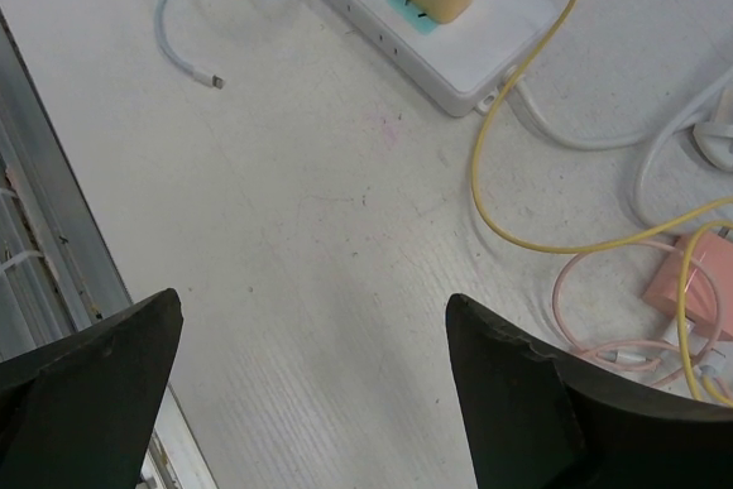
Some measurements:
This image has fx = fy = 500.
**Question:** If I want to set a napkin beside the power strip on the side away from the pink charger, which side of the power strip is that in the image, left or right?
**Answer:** left

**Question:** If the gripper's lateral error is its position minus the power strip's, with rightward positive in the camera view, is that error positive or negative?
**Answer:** negative

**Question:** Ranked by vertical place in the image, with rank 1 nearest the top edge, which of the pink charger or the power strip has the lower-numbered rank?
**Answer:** the power strip

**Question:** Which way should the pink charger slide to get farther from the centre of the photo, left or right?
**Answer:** right

